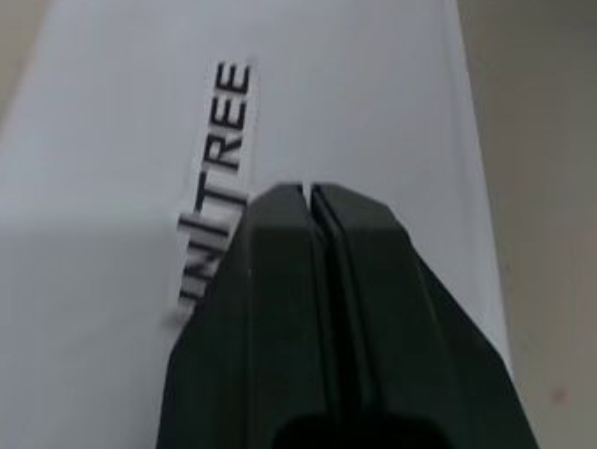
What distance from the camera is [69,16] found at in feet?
0.422

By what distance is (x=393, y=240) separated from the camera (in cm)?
7.5

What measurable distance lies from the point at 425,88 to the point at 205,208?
4.1 cm

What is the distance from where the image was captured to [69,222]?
0.338 feet

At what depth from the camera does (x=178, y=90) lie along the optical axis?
0.114 meters

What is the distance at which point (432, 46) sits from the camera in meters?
0.119

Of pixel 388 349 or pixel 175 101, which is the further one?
pixel 175 101

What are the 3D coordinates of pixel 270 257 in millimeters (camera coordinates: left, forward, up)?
(3, 71, -3)

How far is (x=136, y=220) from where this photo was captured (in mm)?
102

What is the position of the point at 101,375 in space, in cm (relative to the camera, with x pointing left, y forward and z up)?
(2.6, 9.1, -2.0)

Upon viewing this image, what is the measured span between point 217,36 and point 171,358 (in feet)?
0.229

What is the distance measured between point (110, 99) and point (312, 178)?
38 mm

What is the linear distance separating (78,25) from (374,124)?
60mm

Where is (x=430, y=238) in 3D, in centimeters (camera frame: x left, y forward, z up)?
(-1.8, 10.0, -0.2)

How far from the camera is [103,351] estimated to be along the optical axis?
93mm

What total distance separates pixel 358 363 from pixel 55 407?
0.152ft

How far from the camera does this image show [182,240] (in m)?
0.100

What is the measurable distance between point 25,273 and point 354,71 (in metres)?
0.061

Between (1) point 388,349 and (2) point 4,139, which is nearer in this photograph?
(1) point 388,349

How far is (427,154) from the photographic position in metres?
0.107

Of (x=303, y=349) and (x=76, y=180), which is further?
(x=76, y=180)
